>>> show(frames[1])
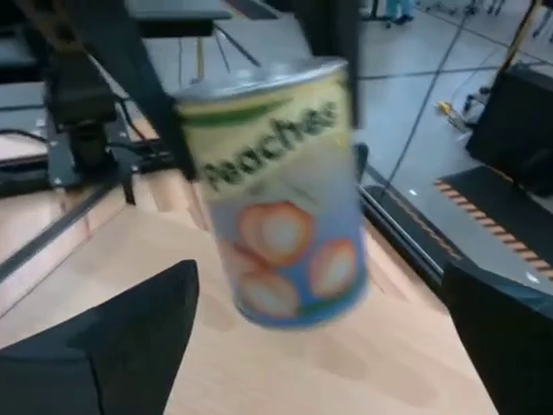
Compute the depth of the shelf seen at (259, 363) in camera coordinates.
The shelf seen at (259, 363) appears at a camera distance of 0.245 m.

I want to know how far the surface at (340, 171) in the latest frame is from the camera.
The distance between the lens and the surface at (340, 171) in the latest frame is 0.128 m.

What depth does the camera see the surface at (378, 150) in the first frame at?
The surface at (378, 150) in the first frame lies at roughly 2.504 m from the camera.

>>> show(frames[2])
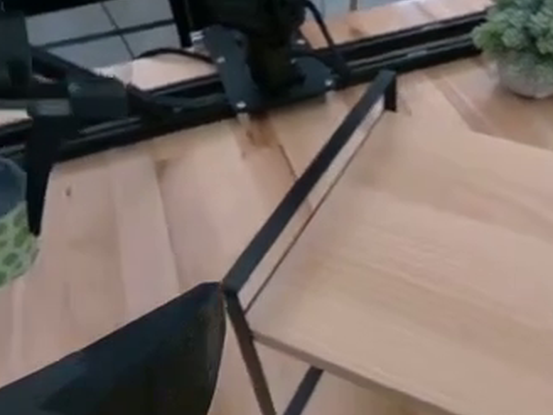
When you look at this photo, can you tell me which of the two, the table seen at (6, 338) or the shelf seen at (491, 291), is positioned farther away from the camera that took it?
Looking at the table seen at (6, 338) and the shelf seen at (491, 291), the one further back is the table.

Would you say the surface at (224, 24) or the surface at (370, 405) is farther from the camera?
Seen from the camera, of the surface at (224, 24) and the surface at (370, 405) the further one is the surface at (224, 24).

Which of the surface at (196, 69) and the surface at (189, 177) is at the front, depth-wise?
Between the surface at (189, 177) and the surface at (196, 69), the nearer to the camera turns out to be the surface at (189, 177).

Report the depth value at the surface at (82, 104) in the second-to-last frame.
The distance between the lens and the surface at (82, 104) in the second-to-last frame is 0.495 m.

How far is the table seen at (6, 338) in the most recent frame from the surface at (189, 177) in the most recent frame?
The real-world distance between the table seen at (6, 338) in the most recent frame and the surface at (189, 177) in the most recent frame is approximately 0.224 m.

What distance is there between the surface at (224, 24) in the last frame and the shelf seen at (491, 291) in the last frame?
The shelf seen at (491, 291) in the last frame lies at a distance from the surface at (224, 24) in the last frame of about 0.440 m.

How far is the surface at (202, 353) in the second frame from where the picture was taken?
The surface at (202, 353) in the second frame has a depth from the camera of 0.095 m.

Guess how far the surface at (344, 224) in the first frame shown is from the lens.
The surface at (344, 224) in the first frame shown lies at roughly 0.136 m from the camera.

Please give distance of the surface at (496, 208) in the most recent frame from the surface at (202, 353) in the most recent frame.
The Euclidean distance from the surface at (496, 208) in the most recent frame to the surface at (202, 353) in the most recent frame measures 0.267 m.

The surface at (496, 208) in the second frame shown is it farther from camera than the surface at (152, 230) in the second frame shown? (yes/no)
no

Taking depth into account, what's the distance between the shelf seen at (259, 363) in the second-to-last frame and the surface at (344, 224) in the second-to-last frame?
The 3D distance between the shelf seen at (259, 363) in the second-to-last frame and the surface at (344, 224) in the second-to-last frame comes to 0.150 m.

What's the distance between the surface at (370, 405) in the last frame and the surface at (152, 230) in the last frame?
The distance of the surface at (370, 405) in the last frame from the surface at (152, 230) in the last frame is about 0.274 m.

